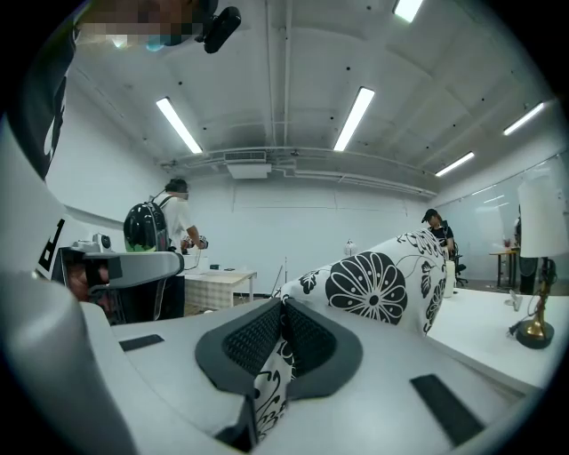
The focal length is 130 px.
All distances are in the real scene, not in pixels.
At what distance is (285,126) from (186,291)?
2.93 m

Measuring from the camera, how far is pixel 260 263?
2.96 m

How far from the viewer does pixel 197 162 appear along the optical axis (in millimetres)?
2603

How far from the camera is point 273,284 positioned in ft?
9.47

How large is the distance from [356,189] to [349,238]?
1.40m

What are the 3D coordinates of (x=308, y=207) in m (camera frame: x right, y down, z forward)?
(0.572, -0.538, 3.197)

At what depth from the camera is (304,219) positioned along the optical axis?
10.339 feet

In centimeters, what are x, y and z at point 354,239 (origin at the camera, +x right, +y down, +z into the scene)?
(174.5, 25.1, 311.4)

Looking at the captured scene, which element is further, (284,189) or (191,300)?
(284,189)

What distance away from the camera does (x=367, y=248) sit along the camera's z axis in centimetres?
308.3

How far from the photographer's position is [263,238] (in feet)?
10.01

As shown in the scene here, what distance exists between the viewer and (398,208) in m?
3.29

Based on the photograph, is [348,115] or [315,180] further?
[315,180]

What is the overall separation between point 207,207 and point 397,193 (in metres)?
5.57

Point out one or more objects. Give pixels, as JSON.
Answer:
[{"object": "cushion", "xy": [382, 280]}]

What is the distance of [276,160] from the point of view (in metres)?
2.75

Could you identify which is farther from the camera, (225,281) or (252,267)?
(252,267)

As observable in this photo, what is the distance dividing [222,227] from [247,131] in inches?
87.57
